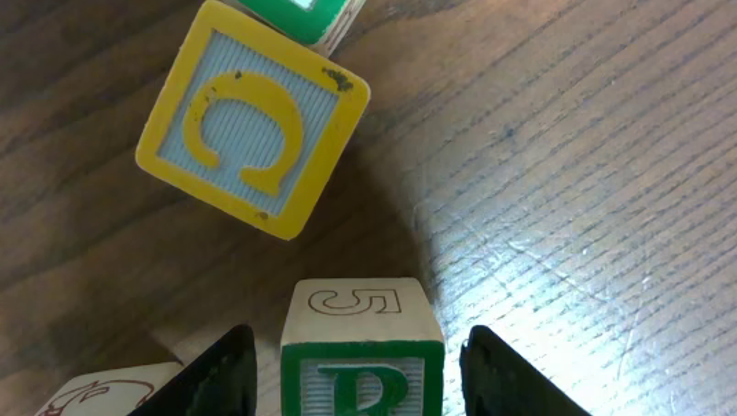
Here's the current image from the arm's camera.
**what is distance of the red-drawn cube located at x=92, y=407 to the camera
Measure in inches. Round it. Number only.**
4

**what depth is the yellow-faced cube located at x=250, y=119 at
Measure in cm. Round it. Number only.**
7

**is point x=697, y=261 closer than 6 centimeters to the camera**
no

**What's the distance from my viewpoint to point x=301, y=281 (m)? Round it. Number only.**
0.11

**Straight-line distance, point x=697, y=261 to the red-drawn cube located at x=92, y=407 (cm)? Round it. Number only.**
15

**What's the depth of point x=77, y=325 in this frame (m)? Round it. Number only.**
0.11

